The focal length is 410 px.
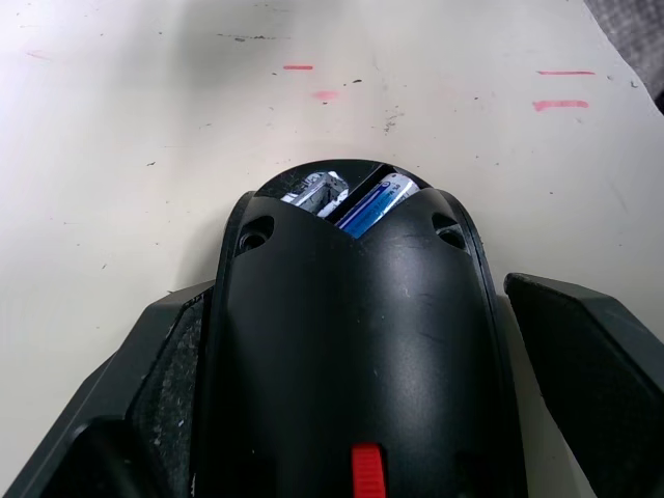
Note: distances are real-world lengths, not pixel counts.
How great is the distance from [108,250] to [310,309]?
2.71 inches

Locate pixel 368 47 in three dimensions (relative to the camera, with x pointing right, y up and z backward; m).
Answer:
(0.015, 0.085, -0.169)

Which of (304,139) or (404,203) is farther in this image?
(304,139)

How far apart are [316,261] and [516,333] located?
0.054 m

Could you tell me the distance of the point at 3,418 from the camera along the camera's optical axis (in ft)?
0.295

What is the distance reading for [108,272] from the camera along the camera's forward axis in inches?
4.33

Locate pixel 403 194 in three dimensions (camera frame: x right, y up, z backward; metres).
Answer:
(0.018, 0.014, -0.103)

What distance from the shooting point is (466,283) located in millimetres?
86

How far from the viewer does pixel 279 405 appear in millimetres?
70

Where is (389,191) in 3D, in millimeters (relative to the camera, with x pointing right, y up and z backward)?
(14, 15, -104)

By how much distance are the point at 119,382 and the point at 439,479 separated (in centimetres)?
5.3

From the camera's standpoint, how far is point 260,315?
79mm

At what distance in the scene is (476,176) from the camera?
0.429 ft

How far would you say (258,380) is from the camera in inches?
2.84

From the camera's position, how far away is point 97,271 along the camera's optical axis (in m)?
0.110

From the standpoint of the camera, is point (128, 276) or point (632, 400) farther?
point (128, 276)

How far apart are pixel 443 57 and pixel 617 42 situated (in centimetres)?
7.7

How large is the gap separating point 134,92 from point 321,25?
3.33 inches

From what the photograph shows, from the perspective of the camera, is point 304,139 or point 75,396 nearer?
point 75,396

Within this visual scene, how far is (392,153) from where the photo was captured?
5.37 inches

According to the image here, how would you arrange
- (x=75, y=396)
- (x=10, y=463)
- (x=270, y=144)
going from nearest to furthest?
(x=75, y=396) → (x=10, y=463) → (x=270, y=144)

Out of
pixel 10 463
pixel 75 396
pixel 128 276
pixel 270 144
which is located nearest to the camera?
pixel 75 396

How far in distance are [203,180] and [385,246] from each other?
0.069 metres
